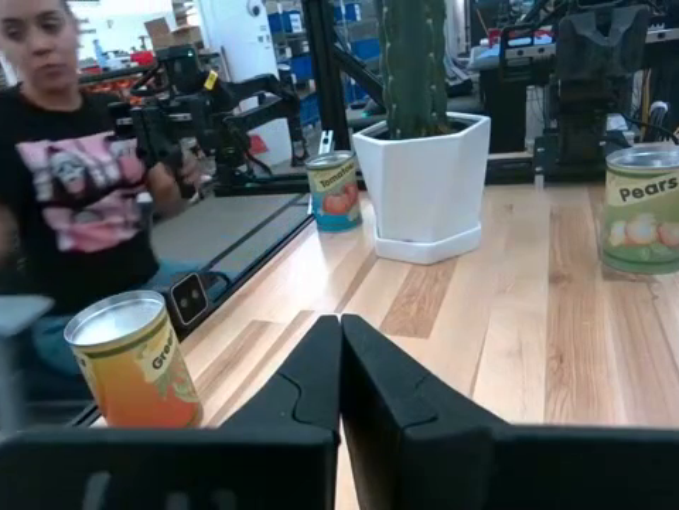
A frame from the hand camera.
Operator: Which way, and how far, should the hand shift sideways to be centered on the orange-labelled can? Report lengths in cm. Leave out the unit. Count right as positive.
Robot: -12.3
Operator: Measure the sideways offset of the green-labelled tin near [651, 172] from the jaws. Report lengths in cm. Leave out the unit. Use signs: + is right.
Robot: 28.7
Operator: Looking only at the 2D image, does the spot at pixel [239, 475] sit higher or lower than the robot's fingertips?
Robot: Lower.
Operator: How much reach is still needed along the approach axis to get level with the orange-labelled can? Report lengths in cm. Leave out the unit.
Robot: 16.3
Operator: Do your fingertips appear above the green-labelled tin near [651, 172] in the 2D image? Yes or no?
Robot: No.
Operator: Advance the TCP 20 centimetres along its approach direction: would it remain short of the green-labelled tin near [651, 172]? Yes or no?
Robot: Yes.
